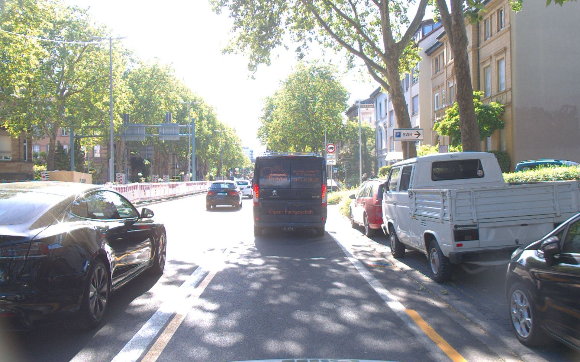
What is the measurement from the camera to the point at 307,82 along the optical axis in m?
67.2

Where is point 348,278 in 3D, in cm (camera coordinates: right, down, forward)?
(85, 152, 773)

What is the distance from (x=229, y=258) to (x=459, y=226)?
15.0 feet

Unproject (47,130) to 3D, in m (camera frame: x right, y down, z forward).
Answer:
(-22.39, -4.15, 44.17)

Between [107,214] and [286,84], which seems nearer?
[107,214]

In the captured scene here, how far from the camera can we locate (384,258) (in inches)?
385

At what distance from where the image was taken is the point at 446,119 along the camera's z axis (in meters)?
31.4

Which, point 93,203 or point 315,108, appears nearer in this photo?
point 93,203

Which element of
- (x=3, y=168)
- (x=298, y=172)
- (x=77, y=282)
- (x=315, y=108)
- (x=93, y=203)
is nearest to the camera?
(x=77, y=282)

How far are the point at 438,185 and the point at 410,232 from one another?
925mm

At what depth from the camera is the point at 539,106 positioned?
93.9 ft

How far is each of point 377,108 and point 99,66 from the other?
3657cm

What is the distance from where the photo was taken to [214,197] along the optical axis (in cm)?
2388

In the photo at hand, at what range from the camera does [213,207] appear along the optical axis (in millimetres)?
26044

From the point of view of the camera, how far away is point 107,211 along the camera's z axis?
18.8ft

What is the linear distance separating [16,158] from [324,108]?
1465 inches

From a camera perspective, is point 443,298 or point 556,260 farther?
point 443,298

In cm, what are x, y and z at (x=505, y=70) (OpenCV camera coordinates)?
(1281, -625, 2965)

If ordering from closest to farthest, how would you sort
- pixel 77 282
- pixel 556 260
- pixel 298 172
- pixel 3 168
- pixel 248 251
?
pixel 556 260 < pixel 77 282 < pixel 248 251 < pixel 298 172 < pixel 3 168

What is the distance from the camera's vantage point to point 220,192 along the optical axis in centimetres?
2402

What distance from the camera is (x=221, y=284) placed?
23.4 ft

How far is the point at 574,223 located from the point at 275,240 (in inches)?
350

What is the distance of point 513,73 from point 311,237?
2139 centimetres
